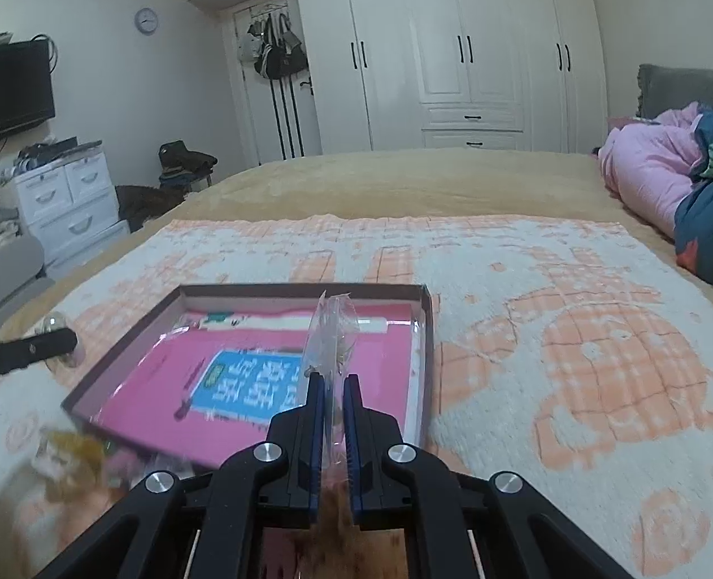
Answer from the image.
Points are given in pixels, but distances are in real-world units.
Euclidean the spot at (446, 180)–the spot at (353, 79): 193.4 cm
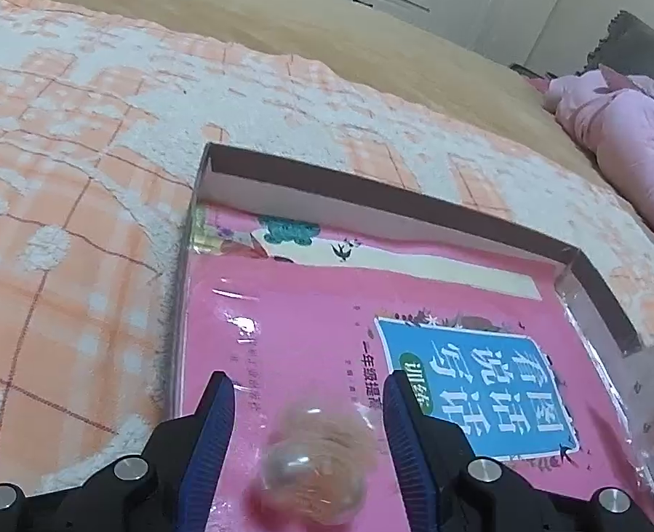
Euclidean the spot at (280, 363)–the spot at (641, 269): 51.5 cm
